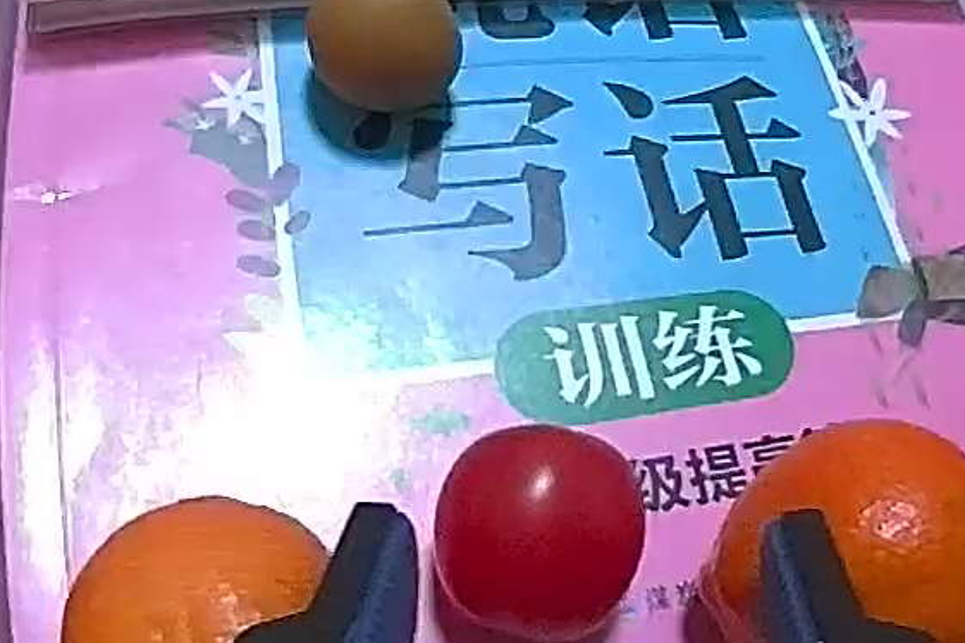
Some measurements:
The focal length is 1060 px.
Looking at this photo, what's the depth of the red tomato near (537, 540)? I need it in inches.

It's 5.1 inches away.

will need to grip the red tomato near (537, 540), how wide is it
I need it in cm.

Around 2.7 centimeters, I'd say.

